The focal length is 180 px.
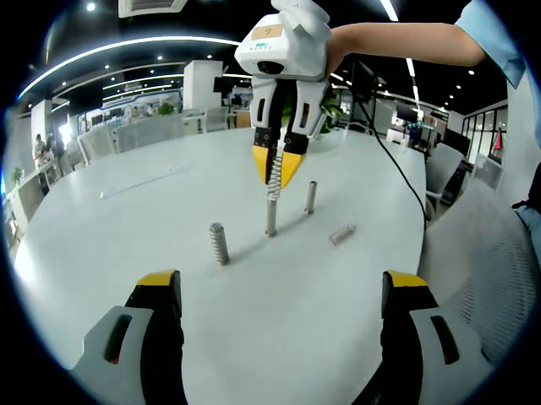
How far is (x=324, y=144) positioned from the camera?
0.839 m

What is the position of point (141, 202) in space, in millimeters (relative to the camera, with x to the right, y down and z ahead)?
(-291, 12, 301)

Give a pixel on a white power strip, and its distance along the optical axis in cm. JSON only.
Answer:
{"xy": [139, 180], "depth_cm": 39.1}

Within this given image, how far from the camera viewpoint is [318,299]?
6.50 inches

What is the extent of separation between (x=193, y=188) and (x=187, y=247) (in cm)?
18.6

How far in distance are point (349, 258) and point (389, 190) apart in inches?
12.08

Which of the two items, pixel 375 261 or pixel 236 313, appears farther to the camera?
pixel 375 261

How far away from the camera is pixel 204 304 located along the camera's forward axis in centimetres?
14.9

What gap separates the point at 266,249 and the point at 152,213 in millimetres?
226

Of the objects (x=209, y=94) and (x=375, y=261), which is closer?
(x=375, y=261)

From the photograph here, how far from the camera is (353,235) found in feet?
0.851

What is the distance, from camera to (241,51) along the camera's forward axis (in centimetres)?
10.1

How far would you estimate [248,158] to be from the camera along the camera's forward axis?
1.866 ft

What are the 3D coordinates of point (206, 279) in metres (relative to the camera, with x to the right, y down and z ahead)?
(-0.081, 0.095, 0.177)

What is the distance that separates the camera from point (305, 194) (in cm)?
37.0

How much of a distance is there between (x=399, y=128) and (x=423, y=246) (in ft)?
18.669

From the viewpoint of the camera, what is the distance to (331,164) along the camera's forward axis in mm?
570

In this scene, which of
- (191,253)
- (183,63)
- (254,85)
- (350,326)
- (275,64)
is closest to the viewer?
(275,64)
